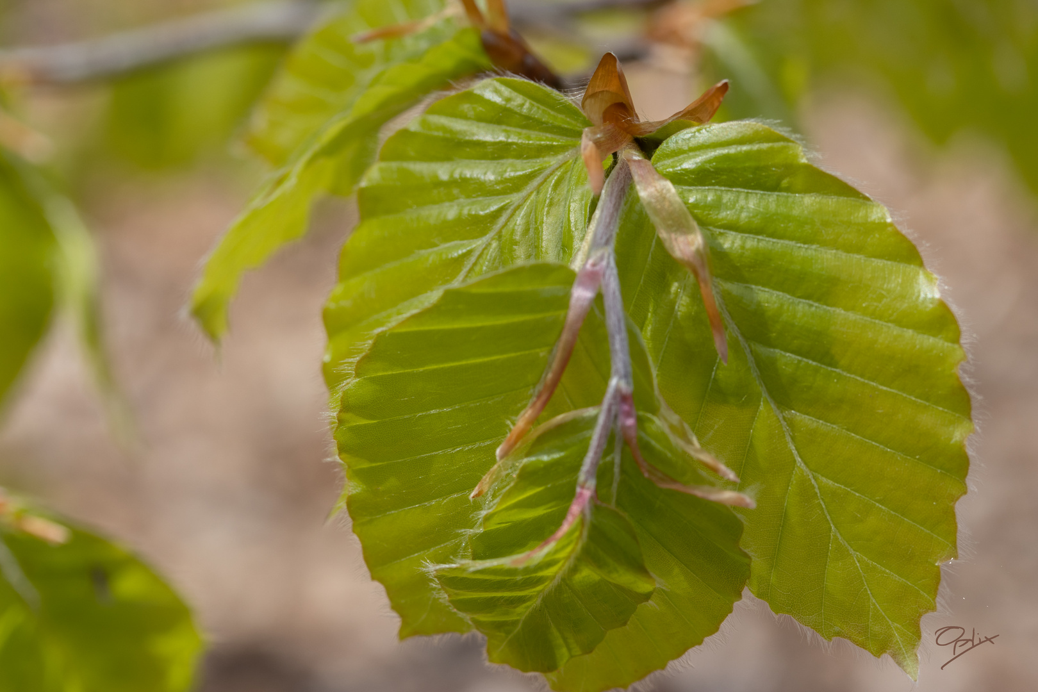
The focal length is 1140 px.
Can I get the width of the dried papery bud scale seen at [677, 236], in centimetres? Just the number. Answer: 0.3
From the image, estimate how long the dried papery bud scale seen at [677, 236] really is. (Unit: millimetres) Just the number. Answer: 20
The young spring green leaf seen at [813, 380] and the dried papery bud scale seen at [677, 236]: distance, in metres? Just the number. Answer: 0.020
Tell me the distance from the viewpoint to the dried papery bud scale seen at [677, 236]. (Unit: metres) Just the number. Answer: 0.098
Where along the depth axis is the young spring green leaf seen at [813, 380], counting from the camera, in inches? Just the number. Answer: 4.1
